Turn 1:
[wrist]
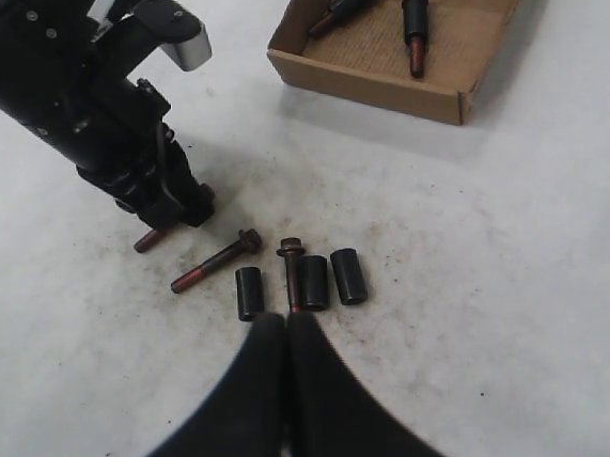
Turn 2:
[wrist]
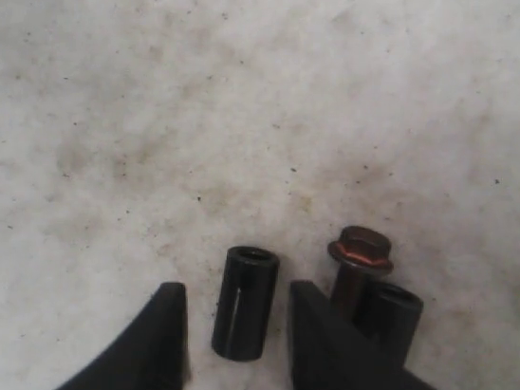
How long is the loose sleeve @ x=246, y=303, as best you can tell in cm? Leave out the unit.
3.6
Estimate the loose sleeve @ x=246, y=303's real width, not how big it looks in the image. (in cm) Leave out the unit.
1.7
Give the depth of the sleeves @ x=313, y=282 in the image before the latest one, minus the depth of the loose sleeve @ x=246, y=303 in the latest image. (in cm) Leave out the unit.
19.4
